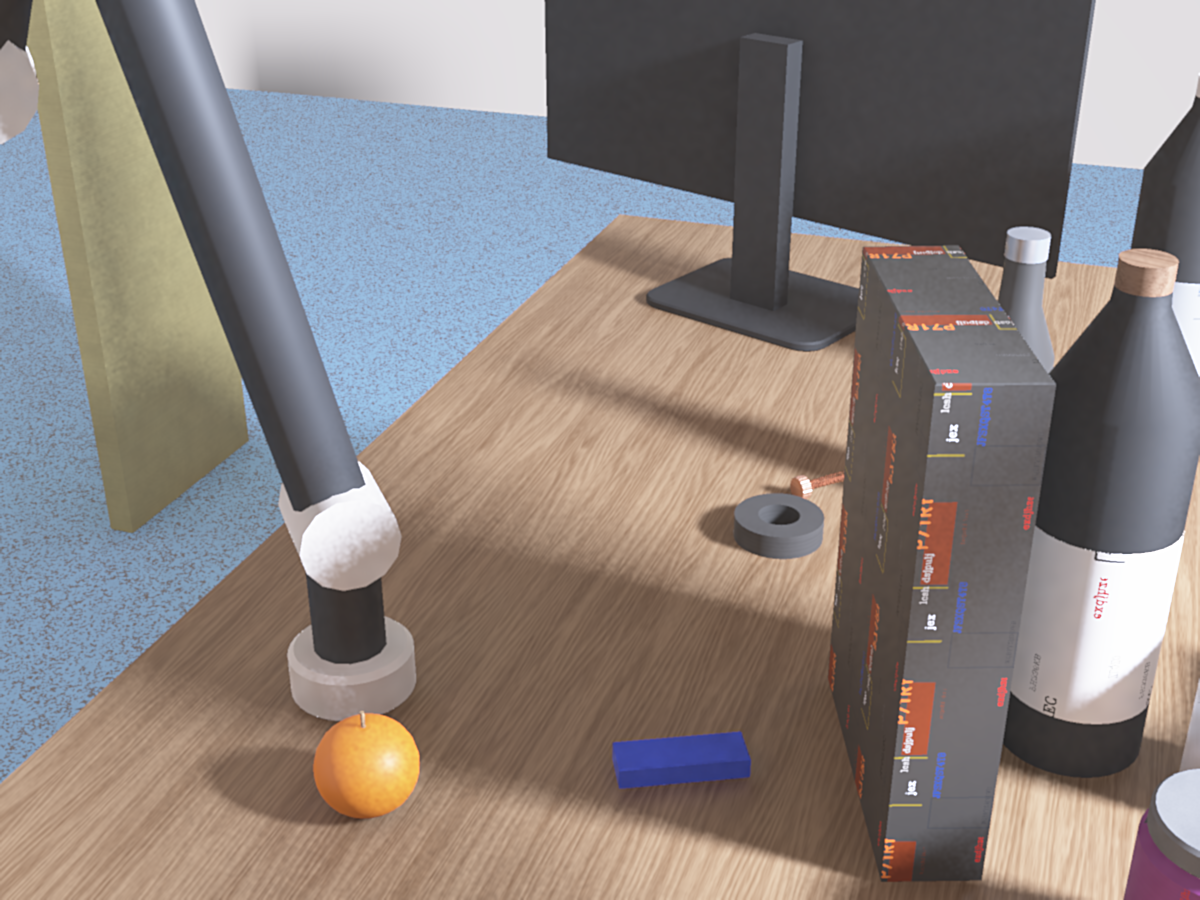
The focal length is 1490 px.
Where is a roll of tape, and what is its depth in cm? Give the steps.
Location: (778, 526)
Edge pixels: (734, 526), (823, 526)
Size in the image = 823 - 734 = 89 px
True size: about 6.7 cm
Depth = focal length * true size / size in the image = 1490 * 6.7 / 89 = 112.2 cm
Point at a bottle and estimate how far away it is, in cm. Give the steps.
Location: (1107, 530)
Edge pixels: (1079, 777), (1144, 249)
Size in the image = sqrt((1144 - 1079)^2 + (777 - 249)^2) = 532 px
True size: about 31.7 cm
Depth = focal length * true size / size in the image = 1490 * 31.7 / 532 = 88.8 cm
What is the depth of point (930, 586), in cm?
72.6
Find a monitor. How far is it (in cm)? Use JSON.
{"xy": [824, 130], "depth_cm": 144.8}
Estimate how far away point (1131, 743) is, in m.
0.89
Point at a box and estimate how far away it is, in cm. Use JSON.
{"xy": [933, 554], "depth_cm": 71.8}
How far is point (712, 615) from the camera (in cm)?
104.8
